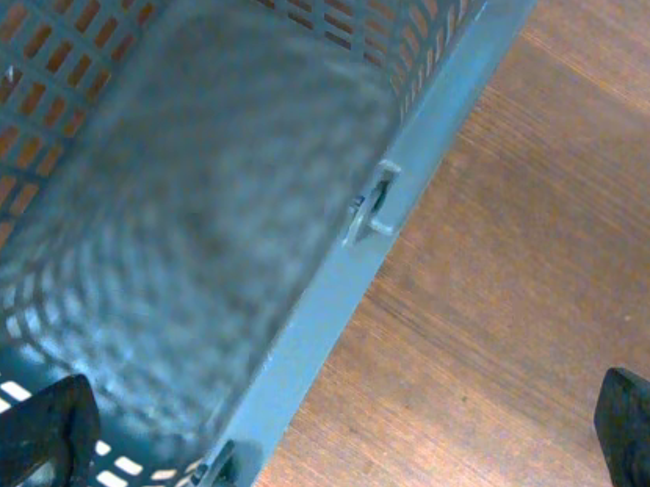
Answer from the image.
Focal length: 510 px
In the gripper frame, how far must I translate up or down so I'm aligned with the basket @ (13, 32)? Measure in centimetres. Answer in a sentence. Answer: In the tool frame, the up-or-down offset from the tool line to the basket @ (13, 32) is 3.7 cm up.
Is the basket @ (13, 32) located on the left relative to the gripper in this image? Answer: yes
How far must the jaws travel forward to reach the level of the basket @ (13, 32)? Measure in centimetres. Answer in a sentence. Answer: In the pointing direction, the distance still to close between the jaws and the basket @ (13, 32) is 28.5 cm.
